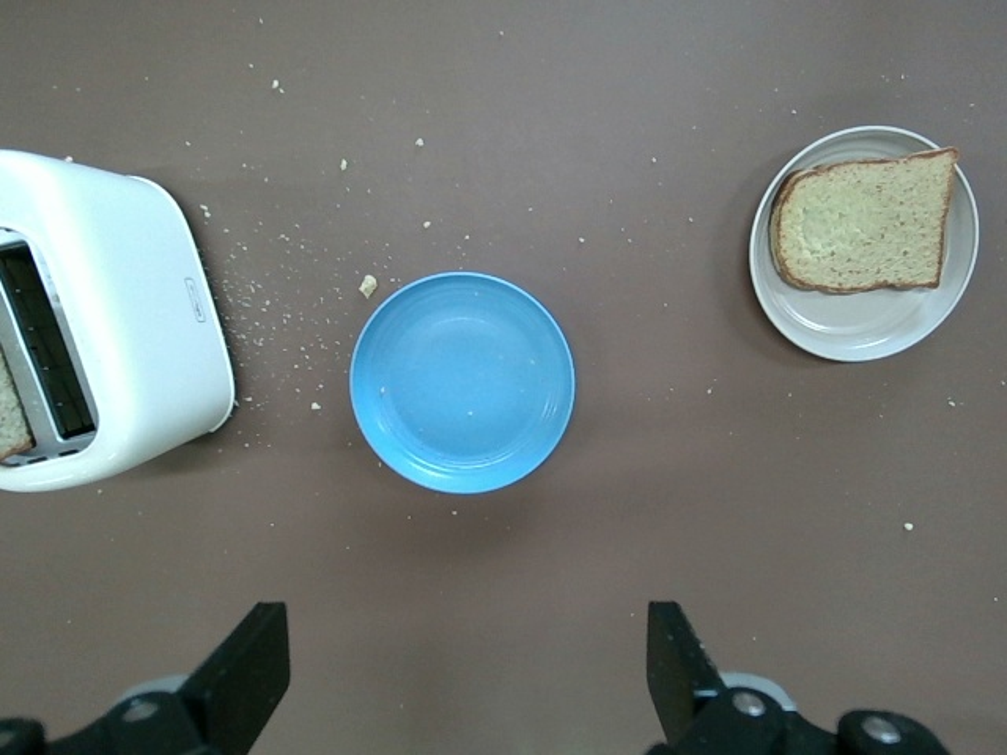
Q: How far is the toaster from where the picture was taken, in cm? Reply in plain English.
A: Somewhere near 40.4 centimetres.
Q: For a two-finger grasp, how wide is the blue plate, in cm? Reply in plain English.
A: Around 19.9 centimetres across.
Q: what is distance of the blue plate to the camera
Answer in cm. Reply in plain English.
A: Its depth is about 55.7 centimetres.
